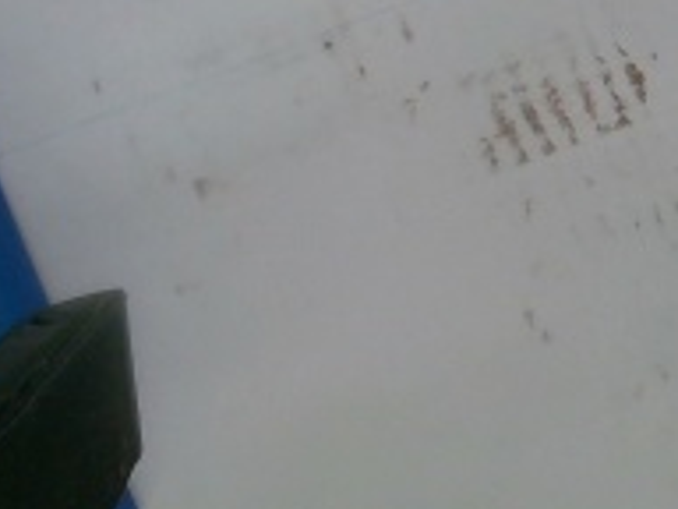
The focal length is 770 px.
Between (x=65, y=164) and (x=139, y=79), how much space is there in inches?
1.79

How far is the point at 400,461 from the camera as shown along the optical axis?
31.6 centimetres

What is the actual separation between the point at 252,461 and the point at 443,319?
9.8 cm

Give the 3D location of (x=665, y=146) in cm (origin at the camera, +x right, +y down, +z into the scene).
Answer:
(13.4, -4.4, 30.9)

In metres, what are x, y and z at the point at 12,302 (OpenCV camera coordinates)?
(-0.119, 0.018, 0.284)

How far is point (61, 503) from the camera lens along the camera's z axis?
0.268ft

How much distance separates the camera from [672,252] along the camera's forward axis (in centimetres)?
31.1

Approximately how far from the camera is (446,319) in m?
0.314

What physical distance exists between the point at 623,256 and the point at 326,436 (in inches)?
5.63

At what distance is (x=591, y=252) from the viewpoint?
311 millimetres

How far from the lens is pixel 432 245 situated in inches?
12.32

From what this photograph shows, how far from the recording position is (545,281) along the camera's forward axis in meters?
0.312

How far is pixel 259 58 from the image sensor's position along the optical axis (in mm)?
311

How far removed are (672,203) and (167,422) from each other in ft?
0.743

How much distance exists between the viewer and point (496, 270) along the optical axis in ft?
1.026

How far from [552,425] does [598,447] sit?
0.071 feet

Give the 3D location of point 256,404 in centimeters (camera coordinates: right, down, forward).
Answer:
(-3.4, 6.2, 31.7)

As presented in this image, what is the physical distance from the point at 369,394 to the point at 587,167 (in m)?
0.129
